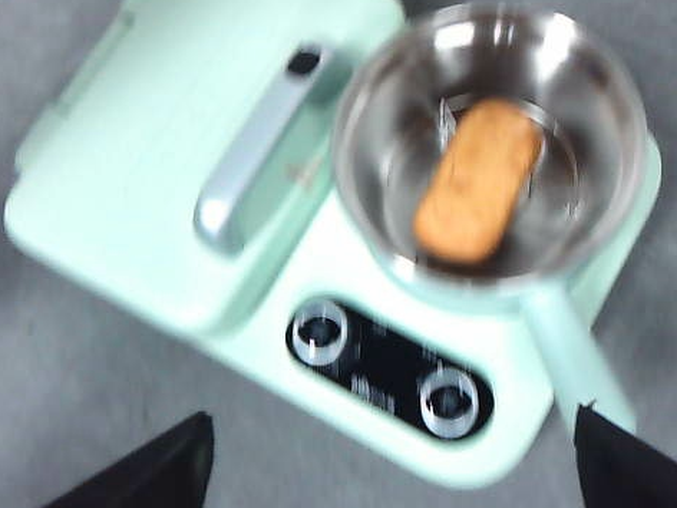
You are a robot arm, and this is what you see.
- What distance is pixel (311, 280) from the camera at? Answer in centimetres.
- 40.3 cm
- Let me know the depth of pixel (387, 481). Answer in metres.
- 0.416 m
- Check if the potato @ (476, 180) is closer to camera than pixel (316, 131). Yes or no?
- yes
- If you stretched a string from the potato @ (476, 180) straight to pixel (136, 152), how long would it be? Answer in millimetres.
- 212 mm
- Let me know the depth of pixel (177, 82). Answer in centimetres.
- 41.6 cm
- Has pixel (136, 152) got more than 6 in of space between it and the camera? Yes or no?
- yes
